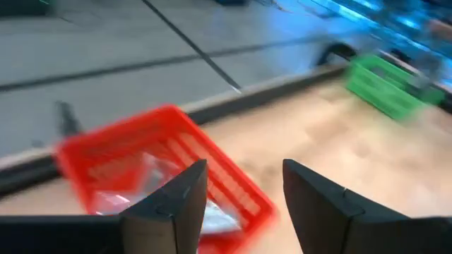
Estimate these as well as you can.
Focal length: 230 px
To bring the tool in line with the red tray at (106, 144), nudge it left.
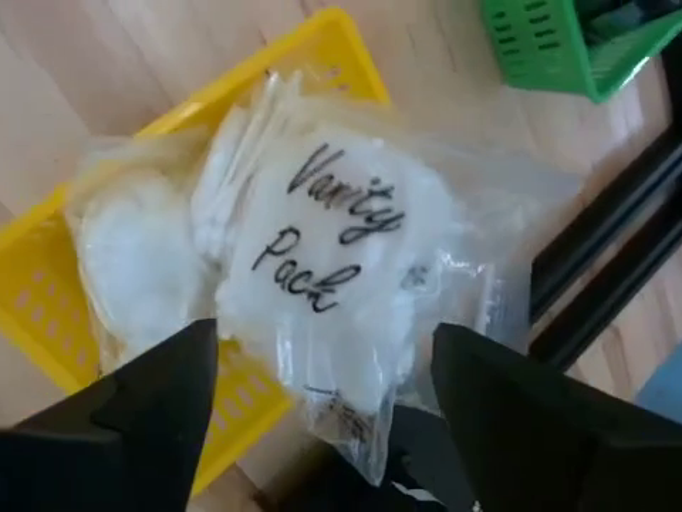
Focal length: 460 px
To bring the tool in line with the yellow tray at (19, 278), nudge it left.
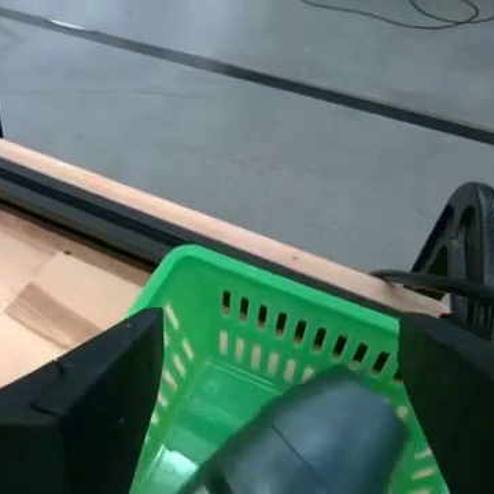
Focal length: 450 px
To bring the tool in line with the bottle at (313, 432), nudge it right.
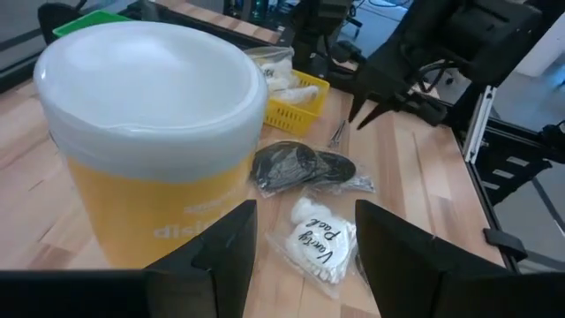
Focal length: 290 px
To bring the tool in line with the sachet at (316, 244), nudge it right.
